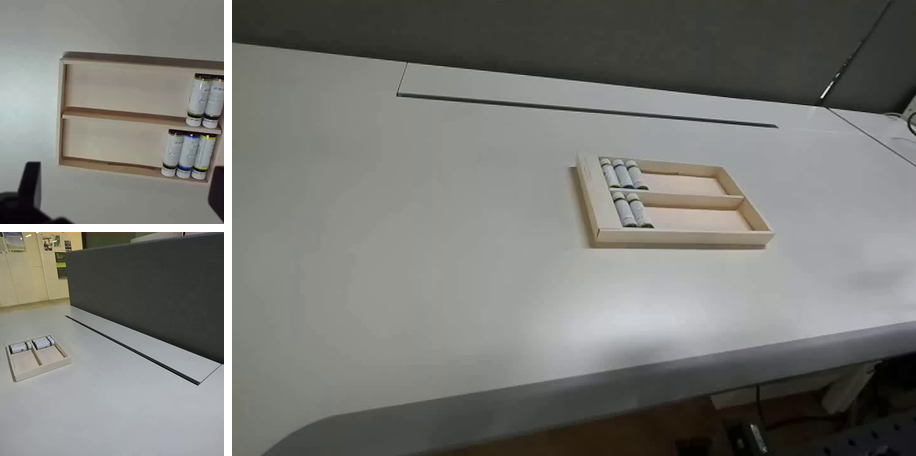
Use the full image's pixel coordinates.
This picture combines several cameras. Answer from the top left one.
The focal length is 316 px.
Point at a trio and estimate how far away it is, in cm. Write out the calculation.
Pixel: (188, 154)
Endpoints: (164, 152), (210, 157)
Apparent span = √((210 - 164)² + (157 - 152)²) = 46 px
Real span ≈ 7.1 cm
Depth = focal length × real span / apparent span = 316 × 7.1 / 46 = 48.8 cm
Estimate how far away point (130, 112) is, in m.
0.51
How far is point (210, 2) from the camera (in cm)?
43.0
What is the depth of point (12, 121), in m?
0.54
